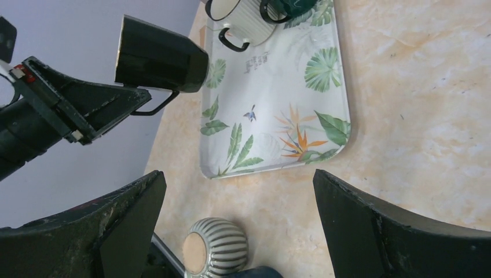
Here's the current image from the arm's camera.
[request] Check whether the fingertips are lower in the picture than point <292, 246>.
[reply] No.
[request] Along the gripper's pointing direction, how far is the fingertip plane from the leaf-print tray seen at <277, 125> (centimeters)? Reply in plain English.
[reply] To be level with the leaf-print tray seen at <277, 125>, the gripper must still advance 20.3 centimeters.
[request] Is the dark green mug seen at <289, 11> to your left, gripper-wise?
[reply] No
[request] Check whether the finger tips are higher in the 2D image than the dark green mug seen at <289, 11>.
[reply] No.
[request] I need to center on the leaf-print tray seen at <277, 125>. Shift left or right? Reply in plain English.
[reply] To grasp the leaf-print tray seen at <277, 125>, the jaws have to slide right.
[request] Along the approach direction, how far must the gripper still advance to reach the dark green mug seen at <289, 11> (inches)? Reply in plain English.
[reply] Depth-wise, along the approach, the dark green mug seen at <289, 11> lies in front of the fingers by 14.0 inches.
